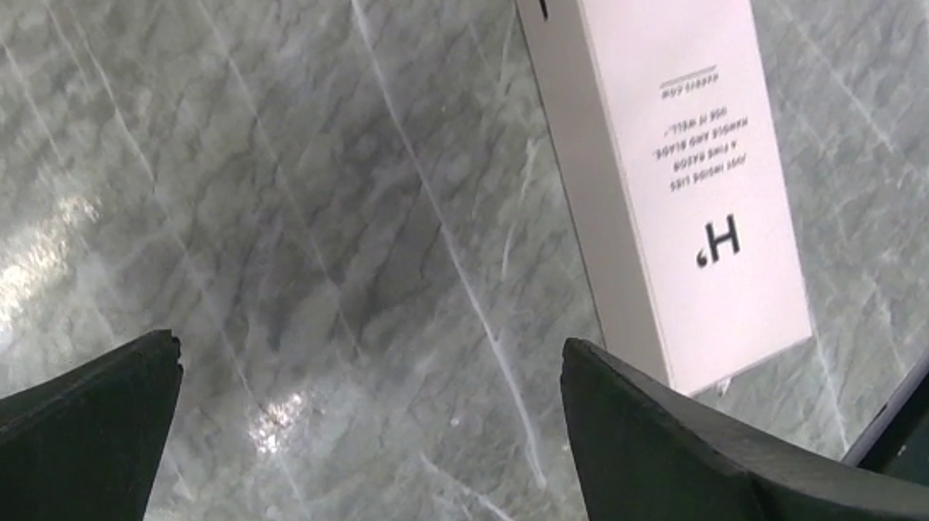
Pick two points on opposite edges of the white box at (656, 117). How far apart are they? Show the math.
True span ≈ 6.4 cm
Opposite edges: (553, 138), (766, 95)
Apparent span = √((766 - 553)² + (138 - 95)²) = 217 px
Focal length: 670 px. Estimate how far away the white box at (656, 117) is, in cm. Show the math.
Depth = focal length · true span / apparent span = 670 · 6.4 / 217 = 19.8 cm
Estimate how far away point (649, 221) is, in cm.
19.5
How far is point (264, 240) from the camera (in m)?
0.20
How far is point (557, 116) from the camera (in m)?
0.21
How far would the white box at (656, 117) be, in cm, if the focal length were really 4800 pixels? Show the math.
Depth = focal length · true span / apparent span = 4800 · 6.4 / 217 = 141.6 cm
